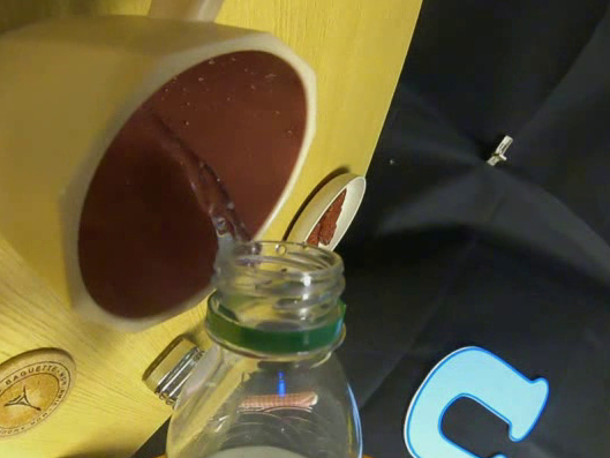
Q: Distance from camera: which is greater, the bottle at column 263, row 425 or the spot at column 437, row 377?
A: the spot at column 437, row 377
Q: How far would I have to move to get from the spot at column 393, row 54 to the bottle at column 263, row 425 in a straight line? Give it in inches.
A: 21.5in
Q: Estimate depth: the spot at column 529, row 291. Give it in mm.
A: 790mm
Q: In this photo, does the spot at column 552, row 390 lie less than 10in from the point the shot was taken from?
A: no
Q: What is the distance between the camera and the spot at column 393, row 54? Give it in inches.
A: 18.9in
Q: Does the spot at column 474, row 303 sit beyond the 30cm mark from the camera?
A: yes
